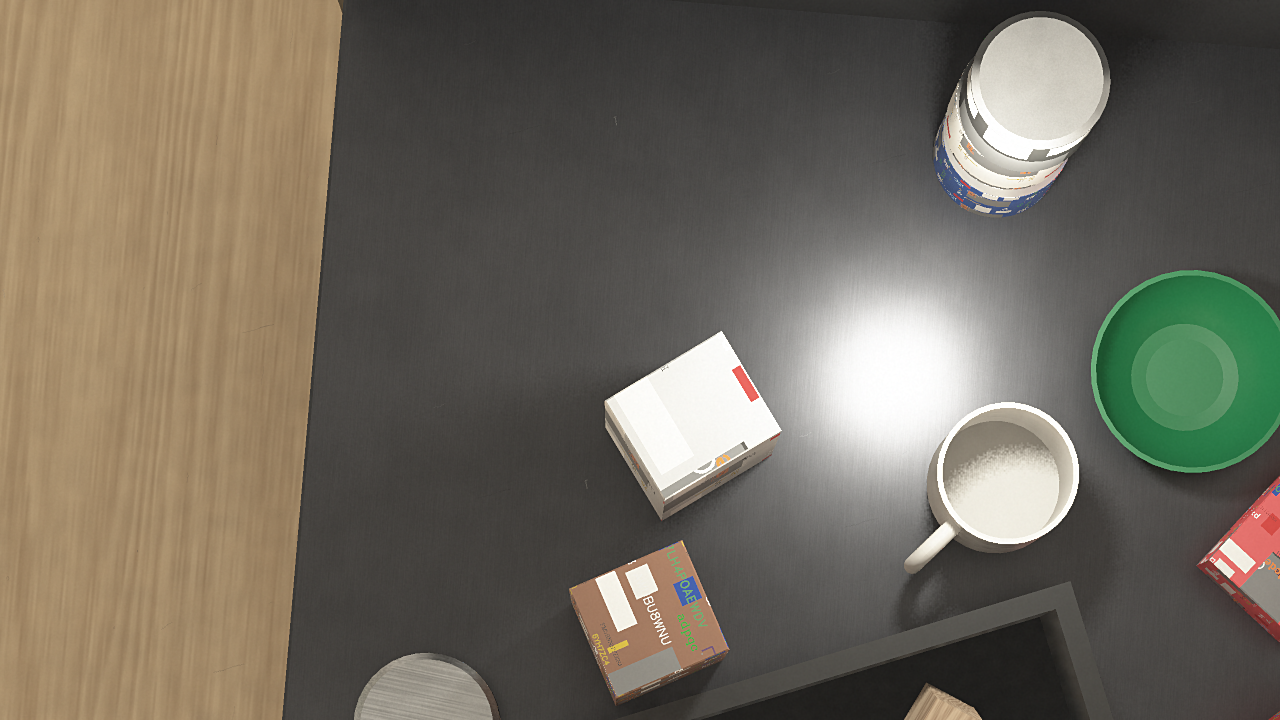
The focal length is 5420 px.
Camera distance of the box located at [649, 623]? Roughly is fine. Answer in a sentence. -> Looking through the camera, the box located at [649, 623] is about 298 cm away.
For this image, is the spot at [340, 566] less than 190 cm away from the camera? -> no
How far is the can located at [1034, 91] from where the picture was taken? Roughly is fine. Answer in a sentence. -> In camera coordinates, the can located at [1034, 91] has a depth of 287 cm.
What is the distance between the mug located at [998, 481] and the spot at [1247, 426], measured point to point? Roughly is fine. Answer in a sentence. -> A straight line from the mug located at [998, 481] to the spot at [1247, 426] would be 15 cm long.
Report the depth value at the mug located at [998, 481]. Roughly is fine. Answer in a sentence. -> From where the picture was taken, the mug located at [998, 481] is about 318 cm away.
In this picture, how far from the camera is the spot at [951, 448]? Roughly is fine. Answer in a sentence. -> The distance between the lens and the spot at [951, 448] is 318 cm.
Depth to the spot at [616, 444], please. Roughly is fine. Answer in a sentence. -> Looking through the camera, the spot at [616, 444] is about 317 cm away.
